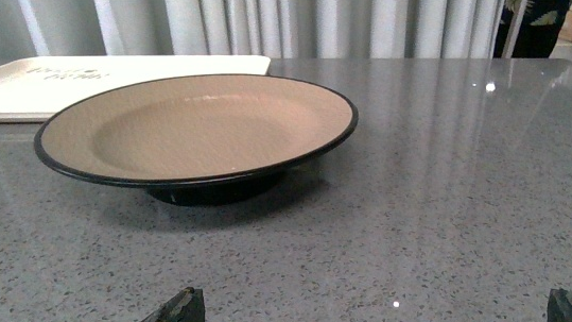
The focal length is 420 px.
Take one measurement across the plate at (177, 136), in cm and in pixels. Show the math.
Physical span ≈ 20.3 cm
Edges: (35, 139), (344, 139)
Span in the image = 344 - 35 = 309 px
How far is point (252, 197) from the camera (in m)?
0.305
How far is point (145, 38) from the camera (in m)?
0.709
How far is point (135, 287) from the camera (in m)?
0.221
